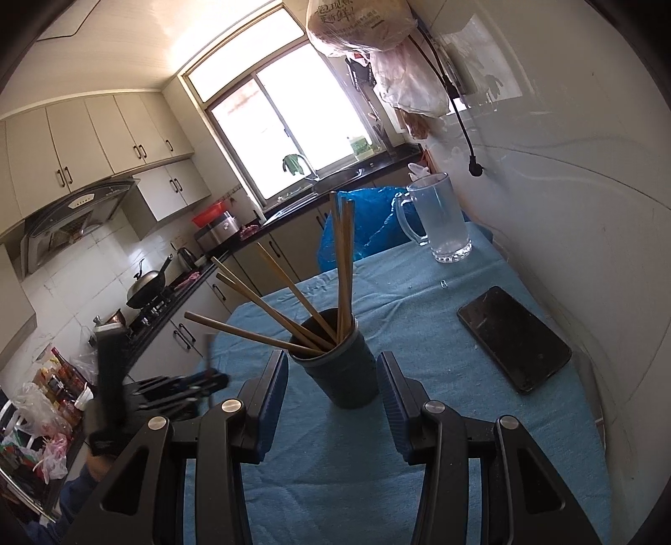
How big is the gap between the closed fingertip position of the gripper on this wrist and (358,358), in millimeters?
140

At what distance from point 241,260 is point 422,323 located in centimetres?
165.1

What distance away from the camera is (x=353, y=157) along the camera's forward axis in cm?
187.0

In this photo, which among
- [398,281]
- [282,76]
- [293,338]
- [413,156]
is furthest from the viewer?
[282,76]

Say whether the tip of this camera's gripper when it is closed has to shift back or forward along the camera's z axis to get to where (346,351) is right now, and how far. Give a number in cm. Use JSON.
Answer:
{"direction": "forward", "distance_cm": 11.9}

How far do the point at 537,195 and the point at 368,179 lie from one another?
1156mm

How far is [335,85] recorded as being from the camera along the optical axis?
5.054 ft

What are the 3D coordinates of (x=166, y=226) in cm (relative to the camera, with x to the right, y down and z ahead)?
(-141.2, -55.0, 183.9)

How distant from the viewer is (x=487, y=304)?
297 mm

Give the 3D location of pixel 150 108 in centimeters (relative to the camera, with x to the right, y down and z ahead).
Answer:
(-156.5, -158.2, 138.8)

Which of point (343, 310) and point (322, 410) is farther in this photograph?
point (322, 410)

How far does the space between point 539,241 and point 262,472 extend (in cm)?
60.2

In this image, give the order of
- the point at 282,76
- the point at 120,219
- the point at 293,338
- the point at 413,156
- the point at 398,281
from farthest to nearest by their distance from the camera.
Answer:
1. the point at 282,76
2. the point at 120,219
3. the point at 413,156
4. the point at 398,281
5. the point at 293,338

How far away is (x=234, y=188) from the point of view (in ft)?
6.660

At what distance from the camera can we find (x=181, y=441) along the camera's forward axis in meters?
0.059

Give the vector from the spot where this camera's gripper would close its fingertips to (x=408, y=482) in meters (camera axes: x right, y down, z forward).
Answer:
(0.070, 0.140, 0.050)

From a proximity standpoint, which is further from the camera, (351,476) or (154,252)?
(154,252)

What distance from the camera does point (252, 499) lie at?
22.0 cm

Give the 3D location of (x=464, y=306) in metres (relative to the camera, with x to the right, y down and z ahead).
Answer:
(0.184, 0.022, 0.319)

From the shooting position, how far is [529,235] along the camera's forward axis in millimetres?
414

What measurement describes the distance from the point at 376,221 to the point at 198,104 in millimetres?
2175

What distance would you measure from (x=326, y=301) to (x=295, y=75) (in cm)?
203.6

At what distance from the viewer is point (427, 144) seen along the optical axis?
0.992m

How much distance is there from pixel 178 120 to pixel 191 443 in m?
2.684

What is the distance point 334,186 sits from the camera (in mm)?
1521

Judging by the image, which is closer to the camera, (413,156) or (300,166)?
(413,156)

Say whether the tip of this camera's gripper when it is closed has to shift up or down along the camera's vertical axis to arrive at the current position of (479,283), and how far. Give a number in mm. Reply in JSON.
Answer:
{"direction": "up", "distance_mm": 46}
